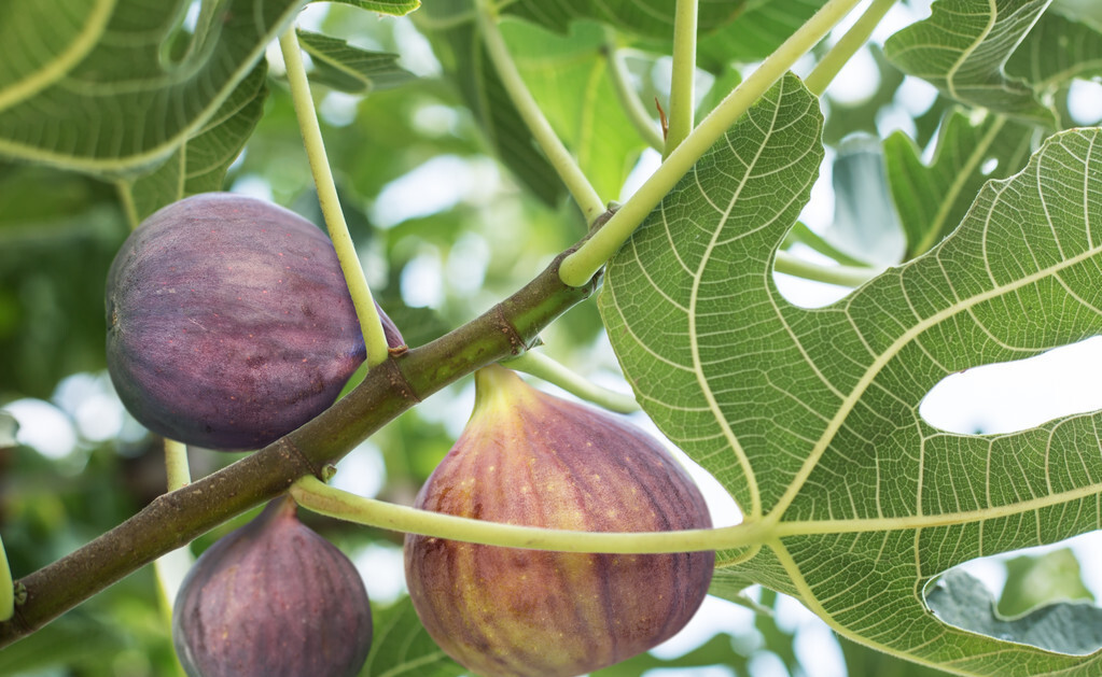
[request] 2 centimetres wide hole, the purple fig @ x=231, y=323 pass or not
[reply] No
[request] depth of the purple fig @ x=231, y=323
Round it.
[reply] 26 centimetres
